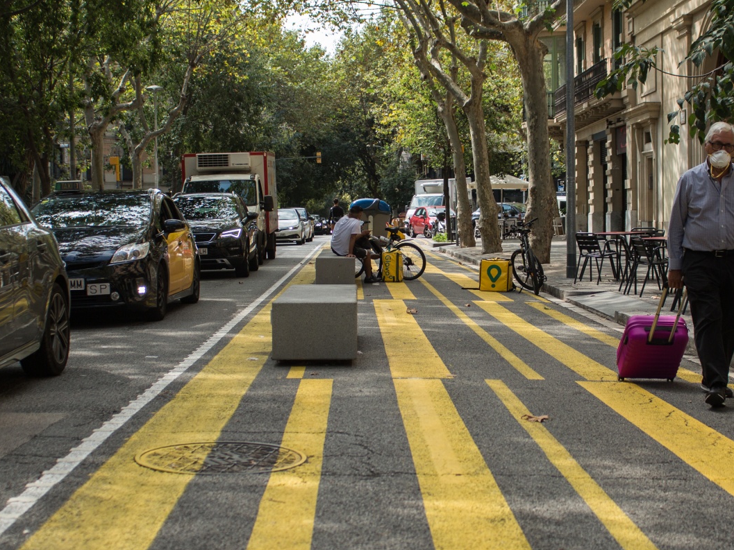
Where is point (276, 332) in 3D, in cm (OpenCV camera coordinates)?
(-75, 48, 987)

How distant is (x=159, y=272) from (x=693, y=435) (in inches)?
334

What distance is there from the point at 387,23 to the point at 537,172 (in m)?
12.7

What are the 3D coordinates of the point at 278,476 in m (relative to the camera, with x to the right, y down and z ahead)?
(-0.42, 0.96, 5.66)

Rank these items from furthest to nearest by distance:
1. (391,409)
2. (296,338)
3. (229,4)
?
(229,4) > (296,338) > (391,409)

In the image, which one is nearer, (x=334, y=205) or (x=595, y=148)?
(x=334, y=205)

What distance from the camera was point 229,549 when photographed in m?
4.44

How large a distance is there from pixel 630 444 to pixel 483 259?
1326 cm

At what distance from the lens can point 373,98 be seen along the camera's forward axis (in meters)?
76.1

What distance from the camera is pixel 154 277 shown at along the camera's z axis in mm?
13740

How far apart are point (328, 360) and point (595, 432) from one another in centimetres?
355

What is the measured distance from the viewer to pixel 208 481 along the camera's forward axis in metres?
5.56

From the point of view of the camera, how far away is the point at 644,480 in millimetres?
5599

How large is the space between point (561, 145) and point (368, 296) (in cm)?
3535

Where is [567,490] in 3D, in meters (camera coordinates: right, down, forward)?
(0.93, 1.00, 5.39)

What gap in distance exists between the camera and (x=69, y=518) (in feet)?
16.2

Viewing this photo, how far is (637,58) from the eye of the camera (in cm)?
1004

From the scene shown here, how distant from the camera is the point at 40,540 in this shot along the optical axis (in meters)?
4.60

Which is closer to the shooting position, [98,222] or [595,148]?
[98,222]

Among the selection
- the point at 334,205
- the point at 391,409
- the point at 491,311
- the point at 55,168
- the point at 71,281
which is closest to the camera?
the point at 391,409

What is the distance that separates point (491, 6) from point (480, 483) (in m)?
30.4

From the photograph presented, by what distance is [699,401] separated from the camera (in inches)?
316

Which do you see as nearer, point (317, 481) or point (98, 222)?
point (317, 481)
